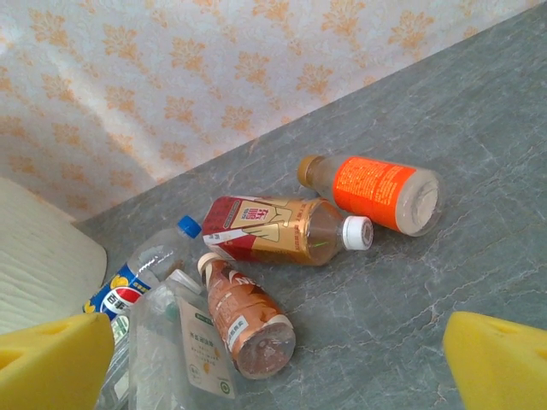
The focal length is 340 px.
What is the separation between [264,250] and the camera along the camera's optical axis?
0.329 metres

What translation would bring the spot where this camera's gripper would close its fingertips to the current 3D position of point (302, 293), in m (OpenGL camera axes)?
(0.025, -0.056, -0.239)

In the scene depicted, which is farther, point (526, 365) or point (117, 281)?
point (117, 281)

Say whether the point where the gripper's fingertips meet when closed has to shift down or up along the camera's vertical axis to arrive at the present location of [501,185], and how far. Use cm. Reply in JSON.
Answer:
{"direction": "up", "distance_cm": 5.0}

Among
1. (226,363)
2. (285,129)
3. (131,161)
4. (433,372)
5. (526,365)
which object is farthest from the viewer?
(131,161)

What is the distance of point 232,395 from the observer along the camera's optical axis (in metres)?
0.291

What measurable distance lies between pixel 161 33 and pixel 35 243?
340mm

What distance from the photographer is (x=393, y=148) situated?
0.385 meters

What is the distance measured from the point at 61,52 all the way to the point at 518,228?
599 millimetres

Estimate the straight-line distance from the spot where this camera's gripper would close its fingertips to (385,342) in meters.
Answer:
0.207

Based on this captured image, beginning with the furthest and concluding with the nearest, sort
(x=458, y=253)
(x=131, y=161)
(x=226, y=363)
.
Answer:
(x=131, y=161)
(x=226, y=363)
(x=458, y=253)

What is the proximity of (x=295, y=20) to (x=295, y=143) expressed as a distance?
16.5 centimetres

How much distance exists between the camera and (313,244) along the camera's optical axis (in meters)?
0.303

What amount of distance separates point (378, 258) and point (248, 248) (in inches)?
5.01

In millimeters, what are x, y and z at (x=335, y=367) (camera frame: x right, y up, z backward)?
(48, -136, -273)

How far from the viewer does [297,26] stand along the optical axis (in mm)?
447

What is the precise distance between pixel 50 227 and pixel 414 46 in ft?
1.941

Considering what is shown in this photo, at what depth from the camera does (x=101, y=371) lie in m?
0.089

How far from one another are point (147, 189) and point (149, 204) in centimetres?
6.0

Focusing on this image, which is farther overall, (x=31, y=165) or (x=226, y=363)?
(x=31, y=165)

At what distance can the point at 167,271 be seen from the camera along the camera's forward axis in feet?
1.397

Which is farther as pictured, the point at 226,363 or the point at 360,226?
the point at 226,363

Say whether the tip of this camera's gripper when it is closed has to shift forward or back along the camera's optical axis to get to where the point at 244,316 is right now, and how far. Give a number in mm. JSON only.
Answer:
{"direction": "forward", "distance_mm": 179}

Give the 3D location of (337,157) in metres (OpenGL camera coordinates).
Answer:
(0.062, 0.046, -0.345)

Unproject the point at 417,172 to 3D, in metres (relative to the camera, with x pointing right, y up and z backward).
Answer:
(0.115, 0.024, -0.271)

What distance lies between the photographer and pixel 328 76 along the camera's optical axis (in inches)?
19.57

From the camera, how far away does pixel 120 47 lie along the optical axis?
1.552 feet
